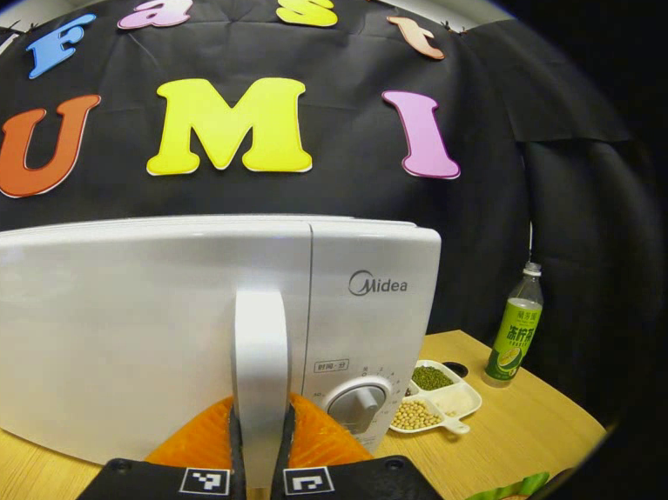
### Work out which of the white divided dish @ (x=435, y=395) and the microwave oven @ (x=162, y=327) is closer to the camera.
the microwave oven

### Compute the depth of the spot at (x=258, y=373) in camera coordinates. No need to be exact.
about 9 centimeters

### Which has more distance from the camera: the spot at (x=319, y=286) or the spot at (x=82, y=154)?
the spot at (x=82, y=154)

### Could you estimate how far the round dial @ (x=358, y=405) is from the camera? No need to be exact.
about 13 centimeters

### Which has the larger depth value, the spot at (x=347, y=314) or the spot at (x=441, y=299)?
the spot at (x=441, y=299)

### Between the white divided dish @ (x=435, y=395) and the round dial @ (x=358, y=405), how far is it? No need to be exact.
about 23 centimeters

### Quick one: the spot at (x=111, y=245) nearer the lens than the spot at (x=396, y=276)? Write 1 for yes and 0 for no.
1

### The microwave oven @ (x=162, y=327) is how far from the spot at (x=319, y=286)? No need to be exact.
about 7 centimeters

